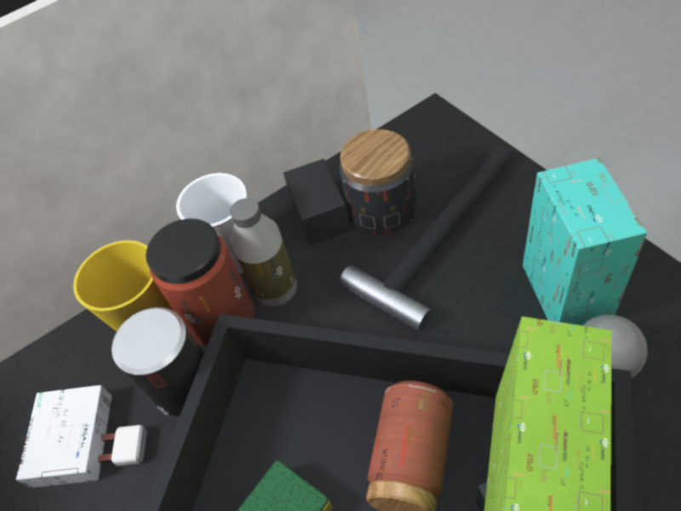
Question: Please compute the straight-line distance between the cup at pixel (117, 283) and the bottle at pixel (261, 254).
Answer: 0.190 m

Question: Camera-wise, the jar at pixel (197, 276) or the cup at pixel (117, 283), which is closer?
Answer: The jar

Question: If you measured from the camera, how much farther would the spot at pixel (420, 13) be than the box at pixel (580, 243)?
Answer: 1.853 m

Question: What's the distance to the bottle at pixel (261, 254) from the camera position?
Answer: 0.673 m

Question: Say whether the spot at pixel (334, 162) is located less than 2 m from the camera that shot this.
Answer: Yes

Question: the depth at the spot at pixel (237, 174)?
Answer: 1.086 m

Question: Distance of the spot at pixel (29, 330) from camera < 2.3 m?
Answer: Yes

